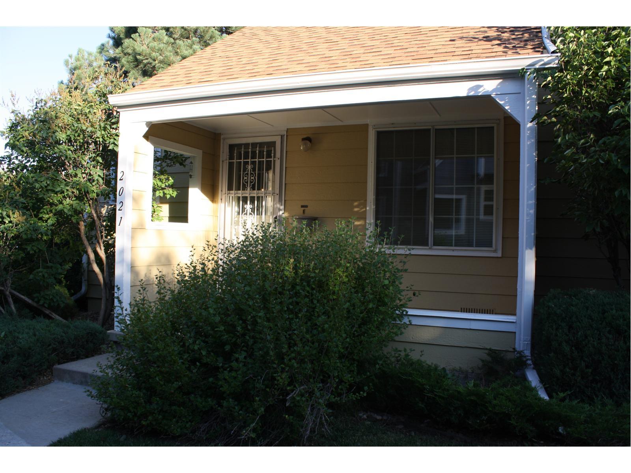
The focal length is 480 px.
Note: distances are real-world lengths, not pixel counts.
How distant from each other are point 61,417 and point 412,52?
473cm

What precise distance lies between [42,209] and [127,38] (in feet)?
32.7

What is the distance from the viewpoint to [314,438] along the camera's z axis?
3369 mm

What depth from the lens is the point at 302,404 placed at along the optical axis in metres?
3.15

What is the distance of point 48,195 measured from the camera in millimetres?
5730

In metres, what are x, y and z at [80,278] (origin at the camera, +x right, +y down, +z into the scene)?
(-3.61, 0.64, 7.32)

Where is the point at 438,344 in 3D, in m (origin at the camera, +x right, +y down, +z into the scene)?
(1.15, 1.01, 4.45)

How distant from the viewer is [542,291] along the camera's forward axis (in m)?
5.56

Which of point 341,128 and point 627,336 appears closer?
point 627,336

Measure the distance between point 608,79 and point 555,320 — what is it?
6.47ft

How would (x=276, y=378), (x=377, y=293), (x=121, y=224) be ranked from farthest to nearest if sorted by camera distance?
1. (x=121, y=224)
2. (x=377, y=293)
3. (x=276, y=378)

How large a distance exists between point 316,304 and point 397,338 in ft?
5.02

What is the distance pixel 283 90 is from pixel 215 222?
2866 mm

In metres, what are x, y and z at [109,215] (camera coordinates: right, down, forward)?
(-2.79, -0.28, 6.45)

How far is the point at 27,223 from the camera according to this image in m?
5.45

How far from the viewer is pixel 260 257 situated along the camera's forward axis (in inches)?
144

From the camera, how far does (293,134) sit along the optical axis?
22.3ft

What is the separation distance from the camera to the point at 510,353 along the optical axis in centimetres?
422

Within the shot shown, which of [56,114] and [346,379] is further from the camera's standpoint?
[56,114]

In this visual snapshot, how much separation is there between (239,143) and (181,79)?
1.50 meters

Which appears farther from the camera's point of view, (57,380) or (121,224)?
(121,224)

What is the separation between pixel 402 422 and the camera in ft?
12.2

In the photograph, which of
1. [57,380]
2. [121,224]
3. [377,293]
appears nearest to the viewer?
[377,293]
